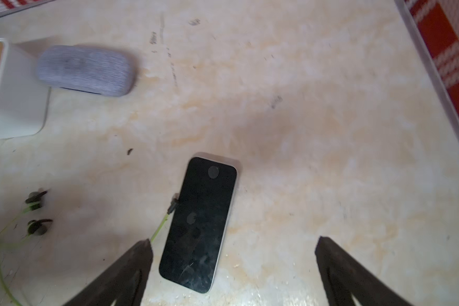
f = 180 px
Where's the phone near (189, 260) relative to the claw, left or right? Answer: left
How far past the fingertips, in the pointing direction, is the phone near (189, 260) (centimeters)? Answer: 7.9 cm
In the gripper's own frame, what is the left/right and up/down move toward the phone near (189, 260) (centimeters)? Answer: 5.5 cm left, 12.1 cm down
